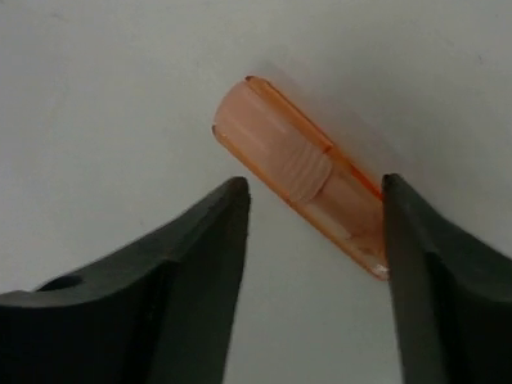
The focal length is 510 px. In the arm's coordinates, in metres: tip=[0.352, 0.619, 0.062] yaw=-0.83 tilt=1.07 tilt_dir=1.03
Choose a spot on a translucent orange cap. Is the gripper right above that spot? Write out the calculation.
Translucent orange cap: at (269, 135)
Going straight down, the gripper lands at: (332, 185)
Offset right in the picture ≈ -0.022 m
Offset up in the picture ≈ 0.017 m
Picture right, in the arm's axes = (cos(yaw), sin(yaw)) = (cos(-0.83), sin(-0.83)) = (0.675, -0.738)
Picture up, in the arm's axes = (-sin(yaw), cos(yaw)) = (0.738, 0.675)
Move = offset right × picture right + offset up × picture up = -0.022 × (0.675, -0.738) + 0.017 × (0.738, 0.675) = (-0.002, 0.028) m
Target = tip + move = (0.352, 0.619) + (-0.002, 0.028) = (0.350, 0.647) m
Distance to move = √((-0.002)² + 0.028²) = 0.028 m
Lined up (within 0.02 m)? 0.028 ≥ 0.02, so no
